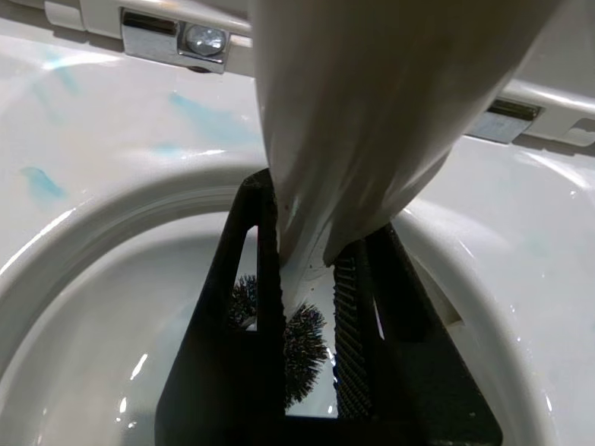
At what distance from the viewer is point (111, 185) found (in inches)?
9.32

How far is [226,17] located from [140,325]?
0.210 m

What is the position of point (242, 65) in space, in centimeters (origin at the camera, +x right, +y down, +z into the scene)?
(-3.1, -8.8, 26.8)

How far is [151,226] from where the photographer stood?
288 mm

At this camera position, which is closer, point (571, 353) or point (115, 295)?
point (571, 353)

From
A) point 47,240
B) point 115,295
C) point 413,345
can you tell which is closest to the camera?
point 413,345

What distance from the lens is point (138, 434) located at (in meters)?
0.324

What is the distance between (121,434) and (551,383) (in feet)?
0.859

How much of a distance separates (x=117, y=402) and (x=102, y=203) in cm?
16.1

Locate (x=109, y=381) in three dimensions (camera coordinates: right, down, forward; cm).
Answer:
(-12.7, 10.7, 32.0)

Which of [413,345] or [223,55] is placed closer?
[413,345]

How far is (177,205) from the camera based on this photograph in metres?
0.279

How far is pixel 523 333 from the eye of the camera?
259mm

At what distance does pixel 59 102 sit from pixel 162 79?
0.056m

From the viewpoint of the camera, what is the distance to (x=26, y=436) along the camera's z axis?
269mm

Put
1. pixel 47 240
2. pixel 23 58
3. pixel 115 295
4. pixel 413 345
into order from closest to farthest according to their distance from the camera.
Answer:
pixel 413 345, pixel 47 240, pixel 23 58, pixel 115 295

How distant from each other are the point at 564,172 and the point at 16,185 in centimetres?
30.3

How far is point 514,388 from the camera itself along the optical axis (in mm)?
262

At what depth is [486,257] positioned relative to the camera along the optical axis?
0.882ft

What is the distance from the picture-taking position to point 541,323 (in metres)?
0.263

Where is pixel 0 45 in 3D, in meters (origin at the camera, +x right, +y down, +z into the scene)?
(-0.161, -0.096, 0.247)

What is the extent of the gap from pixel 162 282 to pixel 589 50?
0.899 feet

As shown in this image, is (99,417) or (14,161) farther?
(99,417)
